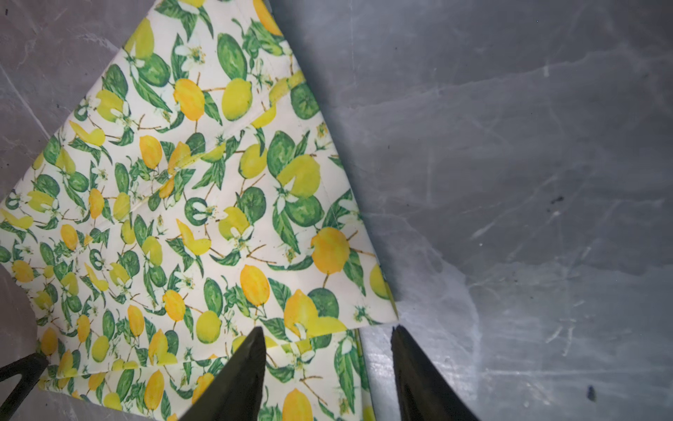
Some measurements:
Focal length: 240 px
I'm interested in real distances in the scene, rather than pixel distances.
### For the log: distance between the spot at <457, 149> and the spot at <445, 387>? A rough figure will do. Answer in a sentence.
The distance of the spot at <457, 149> from the spot at <445, 387> is about 0.09 m.

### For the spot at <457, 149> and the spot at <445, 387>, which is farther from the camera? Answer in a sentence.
Ranking the spot at <457, 149> and the spot at <445, 387> by depth, the farther comes out as the spot at <457, 149>.

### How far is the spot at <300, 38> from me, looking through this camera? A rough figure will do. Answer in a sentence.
The spot at <300, 38> sits 0.14 m from the camera.

